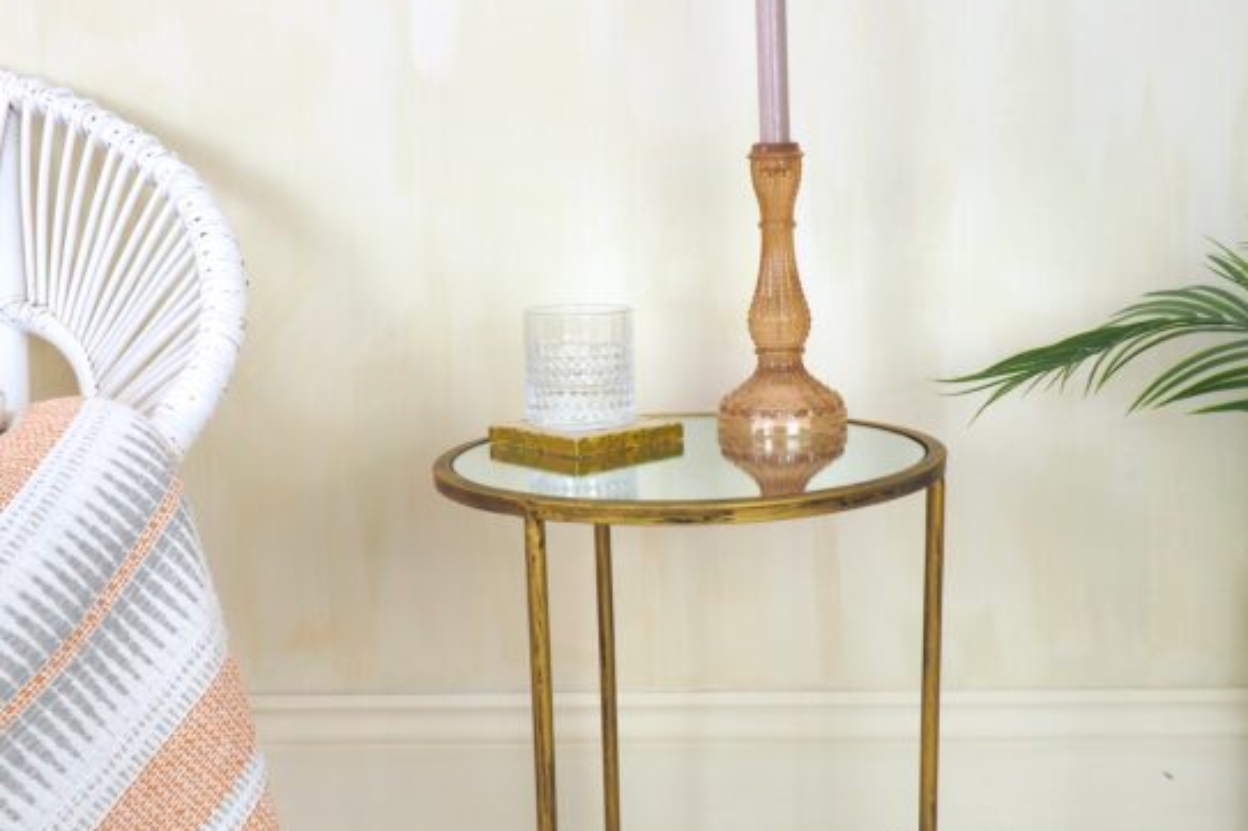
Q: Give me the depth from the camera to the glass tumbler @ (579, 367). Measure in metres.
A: 1.97m
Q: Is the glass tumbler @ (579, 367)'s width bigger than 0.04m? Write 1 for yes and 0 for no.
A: 1
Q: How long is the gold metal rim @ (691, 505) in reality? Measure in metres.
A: 0.36m
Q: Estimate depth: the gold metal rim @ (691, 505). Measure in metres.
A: 1.77m
